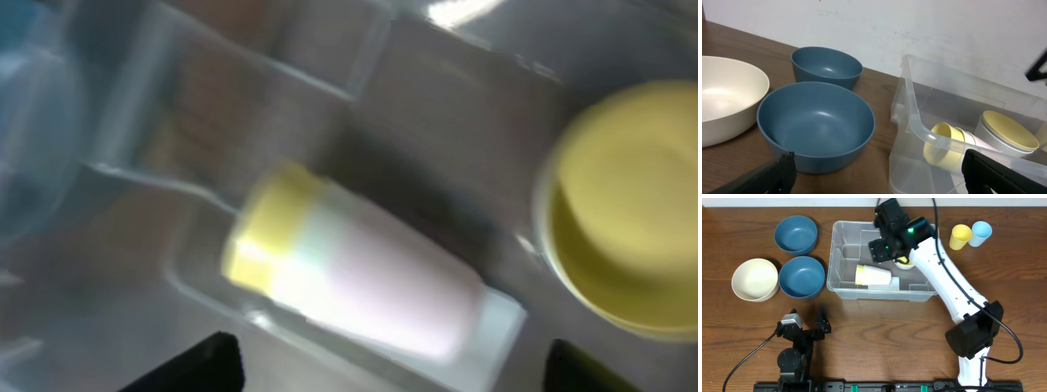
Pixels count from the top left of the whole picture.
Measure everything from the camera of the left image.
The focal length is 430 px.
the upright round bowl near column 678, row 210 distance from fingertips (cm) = 23.4
